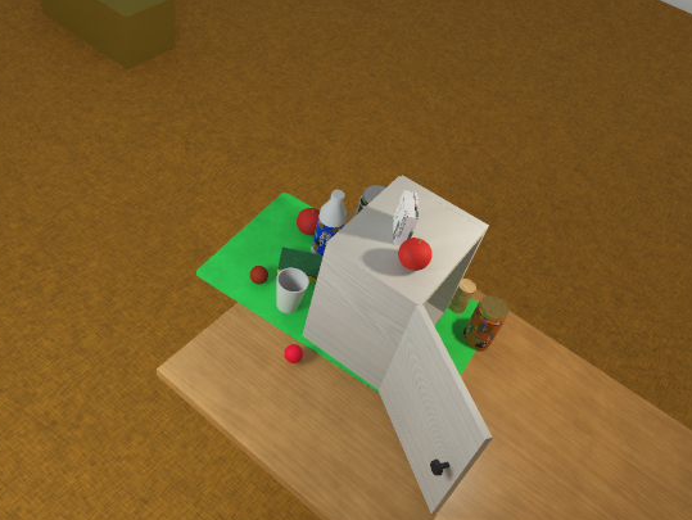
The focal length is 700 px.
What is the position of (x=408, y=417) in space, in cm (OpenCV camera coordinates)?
(11.8, 29.9, 135.2)

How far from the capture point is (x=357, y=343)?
56.20 inches

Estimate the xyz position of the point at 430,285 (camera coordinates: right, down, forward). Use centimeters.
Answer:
(15.4, 4.7, 129.9)

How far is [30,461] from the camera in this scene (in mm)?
2075

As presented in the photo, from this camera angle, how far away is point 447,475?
1.240 meters

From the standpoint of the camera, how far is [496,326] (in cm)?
153.4

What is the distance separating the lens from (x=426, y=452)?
130.1cm

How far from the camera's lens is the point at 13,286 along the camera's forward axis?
97.16 inches

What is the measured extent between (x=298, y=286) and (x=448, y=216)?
1.203 feet

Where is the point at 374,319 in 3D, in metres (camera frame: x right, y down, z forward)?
(0.053, 0.113, 1.354)

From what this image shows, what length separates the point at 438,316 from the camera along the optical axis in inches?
63.77

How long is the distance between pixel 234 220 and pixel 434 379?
1824 millimetres

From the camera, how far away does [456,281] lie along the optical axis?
5.097 feet

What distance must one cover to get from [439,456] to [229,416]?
1.337 feet

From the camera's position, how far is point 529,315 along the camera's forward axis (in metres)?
2.887

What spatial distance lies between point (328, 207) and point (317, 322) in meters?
0.277

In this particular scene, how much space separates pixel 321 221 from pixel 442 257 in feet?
1.176

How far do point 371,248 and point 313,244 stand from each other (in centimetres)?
36.5
